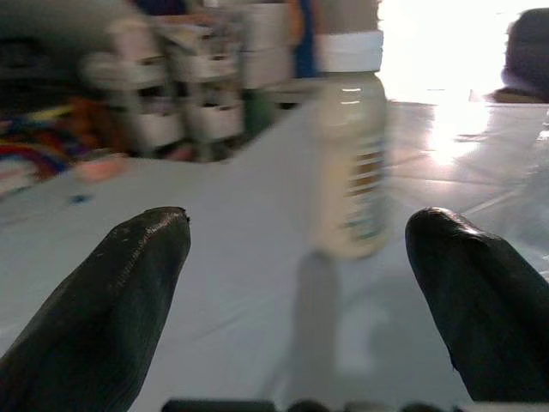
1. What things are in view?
A bottle with a white cap on a pale table, two black gripper fingers, and blurry white racks and colourful clutter in the background.
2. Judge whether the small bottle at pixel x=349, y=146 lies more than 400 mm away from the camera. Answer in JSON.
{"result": false}
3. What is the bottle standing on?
A pale tabletop
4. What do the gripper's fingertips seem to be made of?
They seem to be covered in a black, rubbery material.
